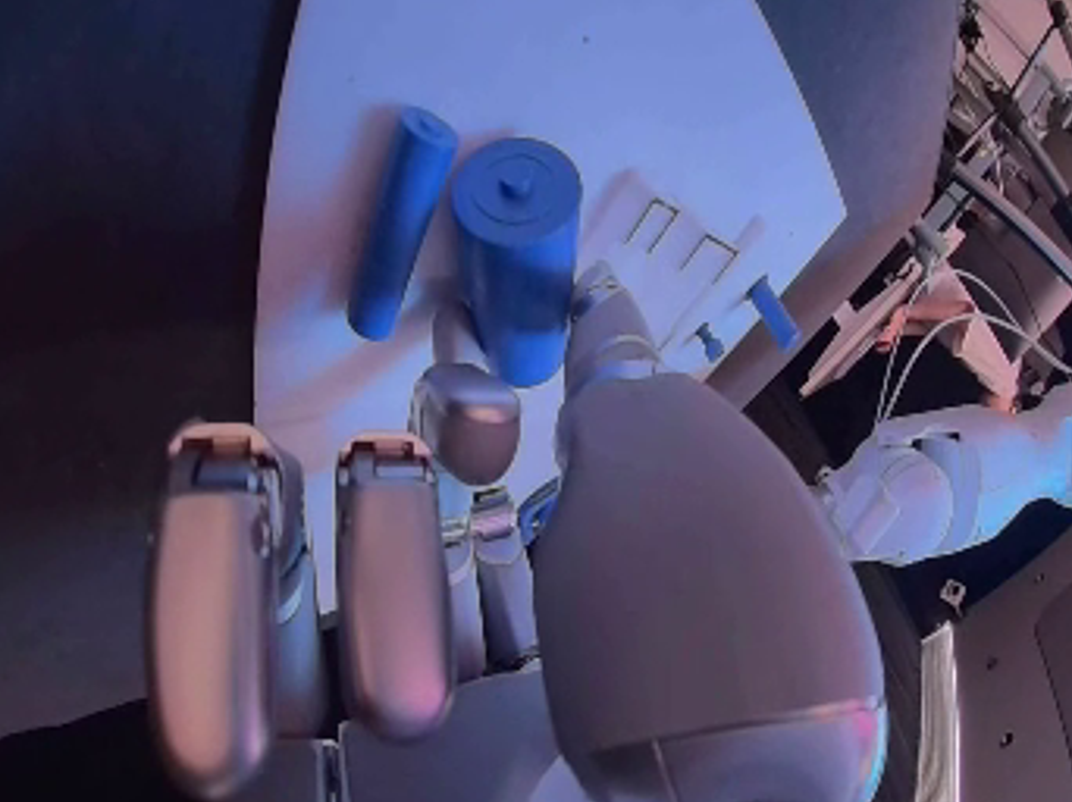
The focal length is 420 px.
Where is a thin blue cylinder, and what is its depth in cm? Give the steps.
Location: (402, 220)
Edges: (365, 335), (433, 117)
Apparent size = √((433 - 365)² + (335 - 117)²) = 228 px
True size ≈ 5.0 cm
Distance from the camera = focal length · true size / apparent size = 420 · 5.0 / 228 = 9.2 cm
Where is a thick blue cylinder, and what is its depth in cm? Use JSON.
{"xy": [515, 249], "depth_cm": 9.7}
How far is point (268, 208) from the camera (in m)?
0.081
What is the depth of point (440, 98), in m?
0.087
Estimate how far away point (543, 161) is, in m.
0.101
